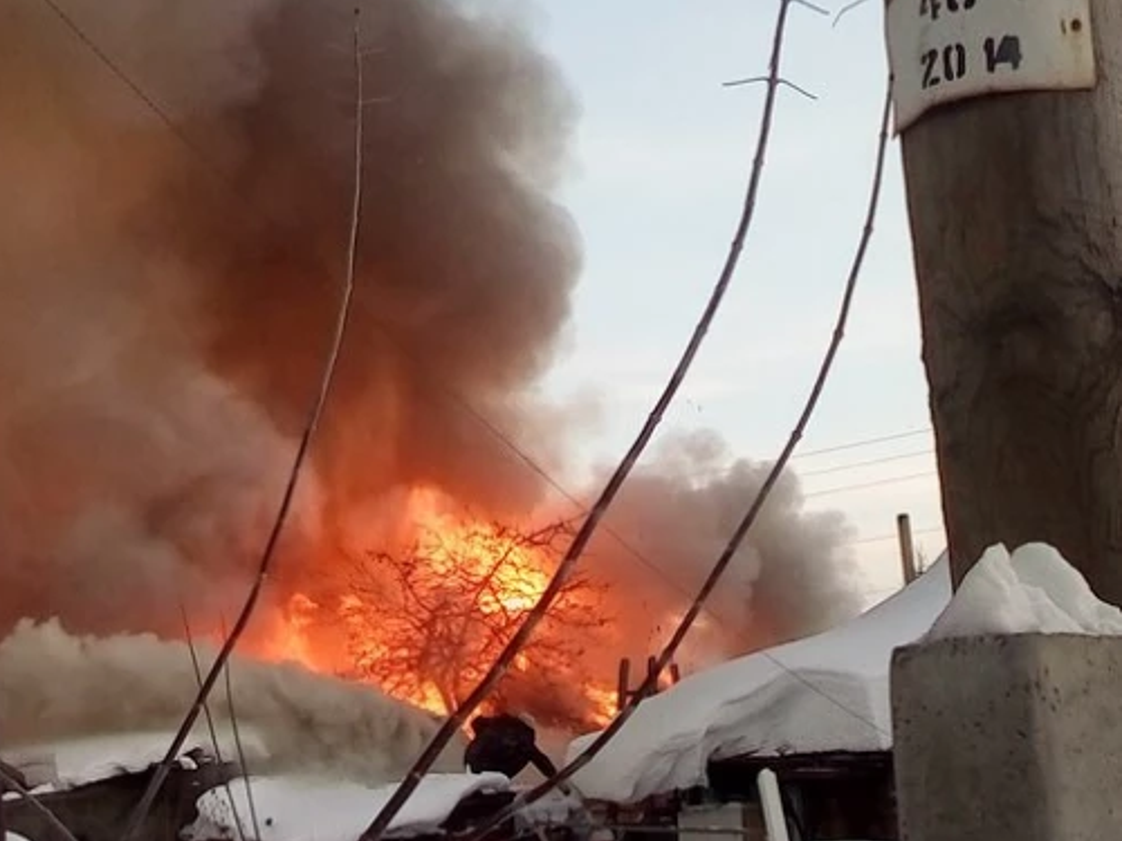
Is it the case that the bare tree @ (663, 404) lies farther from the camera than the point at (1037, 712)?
Yep
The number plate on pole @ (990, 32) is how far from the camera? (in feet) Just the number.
8.5
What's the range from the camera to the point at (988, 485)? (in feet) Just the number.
8.6
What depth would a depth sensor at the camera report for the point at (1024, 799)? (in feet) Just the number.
7.8
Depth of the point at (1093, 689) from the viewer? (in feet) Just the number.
7.9
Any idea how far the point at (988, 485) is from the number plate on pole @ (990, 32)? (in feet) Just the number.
1.7
